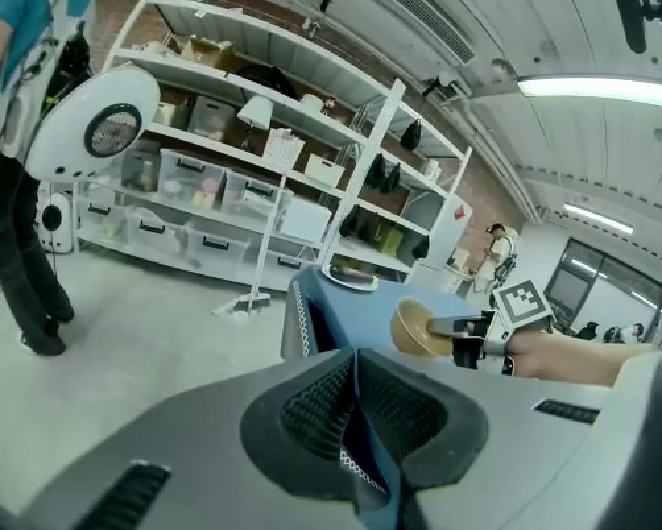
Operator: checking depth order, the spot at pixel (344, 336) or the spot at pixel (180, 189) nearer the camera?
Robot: spot at pixel (344, 336)
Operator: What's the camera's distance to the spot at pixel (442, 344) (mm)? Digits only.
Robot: 287
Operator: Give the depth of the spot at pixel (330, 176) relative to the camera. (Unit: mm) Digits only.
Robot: 1230
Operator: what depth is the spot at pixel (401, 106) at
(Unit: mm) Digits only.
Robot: 1169
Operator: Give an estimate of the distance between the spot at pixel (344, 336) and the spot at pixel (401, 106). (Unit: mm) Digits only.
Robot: 1628
